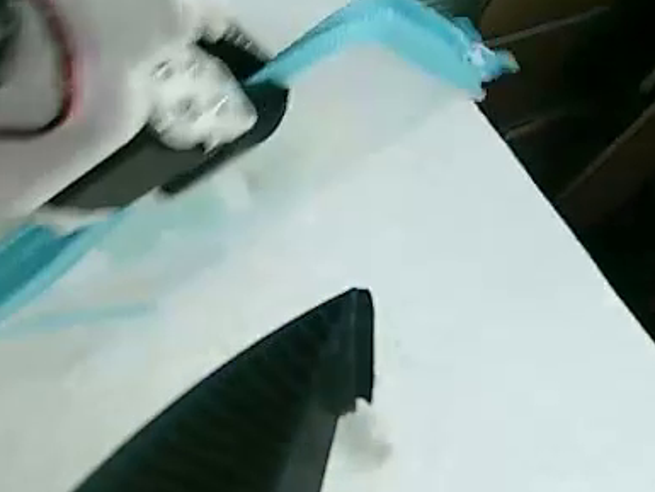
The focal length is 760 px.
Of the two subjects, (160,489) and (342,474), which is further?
(342,474)

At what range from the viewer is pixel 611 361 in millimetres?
511

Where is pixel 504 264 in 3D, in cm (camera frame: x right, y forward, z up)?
(12.1, 51.9, -1.3)

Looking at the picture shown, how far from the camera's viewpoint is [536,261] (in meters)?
0.532

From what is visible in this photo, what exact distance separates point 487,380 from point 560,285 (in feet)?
0.337

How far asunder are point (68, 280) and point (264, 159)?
140 millimetres

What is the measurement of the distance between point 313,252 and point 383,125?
0.125m

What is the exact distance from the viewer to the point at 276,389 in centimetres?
11.0

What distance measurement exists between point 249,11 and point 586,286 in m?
0.311

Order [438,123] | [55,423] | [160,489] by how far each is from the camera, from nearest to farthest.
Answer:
[160,489]
[55,423]
[438,123]

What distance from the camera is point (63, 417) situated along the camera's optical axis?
15.23 inches

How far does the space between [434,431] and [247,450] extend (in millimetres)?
361

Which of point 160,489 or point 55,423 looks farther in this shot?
point 55,423

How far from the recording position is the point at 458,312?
0.488 metres

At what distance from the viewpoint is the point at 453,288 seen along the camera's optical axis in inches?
19.48

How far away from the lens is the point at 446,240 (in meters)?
0.512

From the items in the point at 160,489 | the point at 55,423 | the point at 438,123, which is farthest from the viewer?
the point at 438,123

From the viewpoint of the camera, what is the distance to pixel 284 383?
4.34 inches

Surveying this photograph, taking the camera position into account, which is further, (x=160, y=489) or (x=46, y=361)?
(x=46, y=361)

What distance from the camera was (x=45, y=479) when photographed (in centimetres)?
37.2

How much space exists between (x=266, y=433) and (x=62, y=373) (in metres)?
0.320

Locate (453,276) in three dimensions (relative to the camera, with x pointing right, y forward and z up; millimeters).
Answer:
(82, 499, -20)

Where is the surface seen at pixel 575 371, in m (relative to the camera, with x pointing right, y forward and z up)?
(0.163, 0.496, -0.083)
